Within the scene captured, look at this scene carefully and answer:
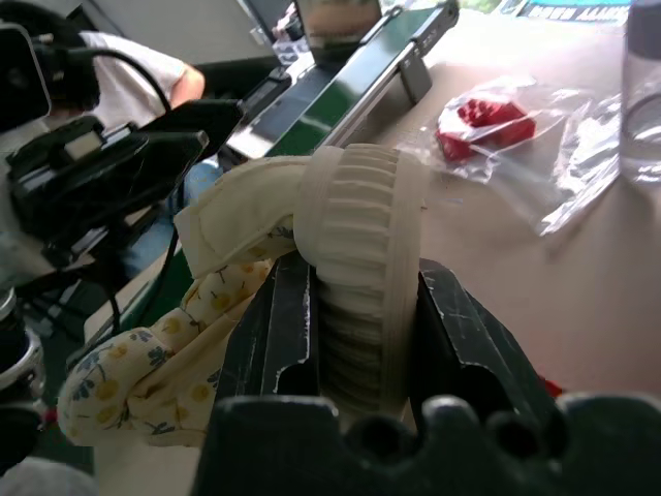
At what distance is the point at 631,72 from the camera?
0.244 meters

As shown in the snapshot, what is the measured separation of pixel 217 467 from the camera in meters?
0.049

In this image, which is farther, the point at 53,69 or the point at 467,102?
the point at 467,102

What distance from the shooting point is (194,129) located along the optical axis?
195 mm

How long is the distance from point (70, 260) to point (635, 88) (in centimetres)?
32.8

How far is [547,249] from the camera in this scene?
0.306 metres

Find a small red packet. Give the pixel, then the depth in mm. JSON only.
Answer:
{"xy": [485, 120], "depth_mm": 373}

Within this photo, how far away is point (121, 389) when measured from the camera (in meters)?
0.118

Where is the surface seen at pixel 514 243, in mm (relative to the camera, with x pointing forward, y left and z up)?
(322, -151, 4)

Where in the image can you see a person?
[134,73]

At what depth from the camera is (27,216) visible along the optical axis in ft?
0.562

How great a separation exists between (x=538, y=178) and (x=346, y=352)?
0.326m

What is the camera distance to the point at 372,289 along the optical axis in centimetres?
7.1

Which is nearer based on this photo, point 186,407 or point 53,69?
point 186,407

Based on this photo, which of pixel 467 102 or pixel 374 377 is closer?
pixel 374 377

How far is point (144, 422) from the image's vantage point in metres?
0.118

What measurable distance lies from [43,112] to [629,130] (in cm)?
34.1

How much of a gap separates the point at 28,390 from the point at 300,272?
1.202 feet

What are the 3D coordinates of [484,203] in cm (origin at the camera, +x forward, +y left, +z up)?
(35.7, -14.1, 4.0)
